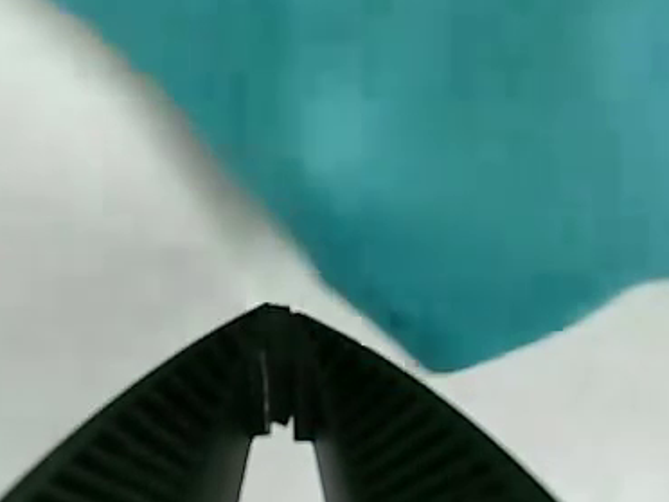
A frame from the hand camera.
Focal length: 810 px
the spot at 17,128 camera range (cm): 13.7
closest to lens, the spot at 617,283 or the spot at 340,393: spot at 340,393
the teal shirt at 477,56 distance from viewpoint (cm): 12.8
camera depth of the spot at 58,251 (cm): 14.6
